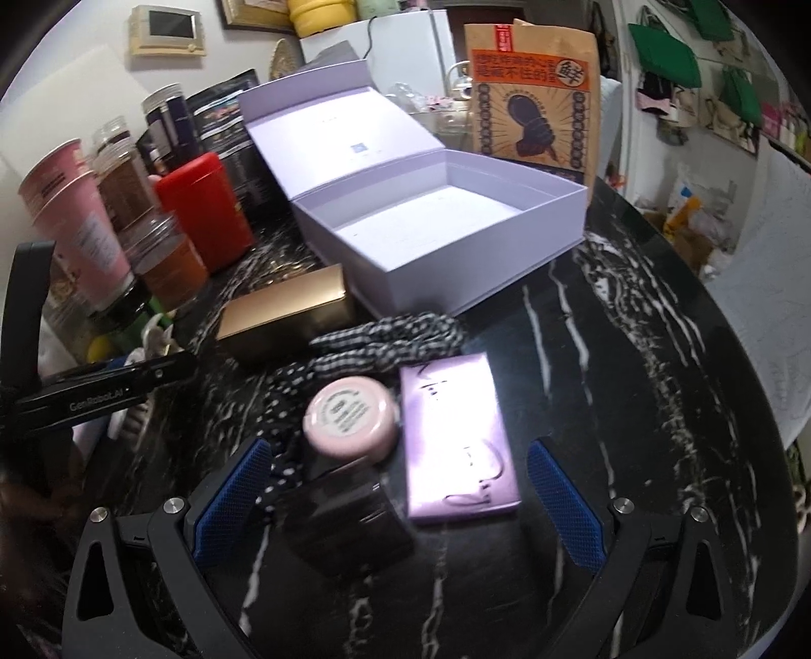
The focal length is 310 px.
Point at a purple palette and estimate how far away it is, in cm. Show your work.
Pixel: (456, 436)
Edges: (404, 447), (505, 430)
Apparent span = sqrt((505 - 404)**2 + (447 - 430)**2) = 102 px
Actual span ~ 4.9 cm
Depth = focal length * actual span / apparent span = 310 * 4.9 / 102 = 14.9 cm
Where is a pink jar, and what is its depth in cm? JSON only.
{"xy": [349, 420], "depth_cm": 15.2}
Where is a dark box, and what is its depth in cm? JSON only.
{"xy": [349, 527], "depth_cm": 10.2}
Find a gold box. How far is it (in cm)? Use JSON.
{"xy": [289, 314], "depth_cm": 19.7}
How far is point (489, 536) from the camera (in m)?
0.12
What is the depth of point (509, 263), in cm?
21.8
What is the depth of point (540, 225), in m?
0.21
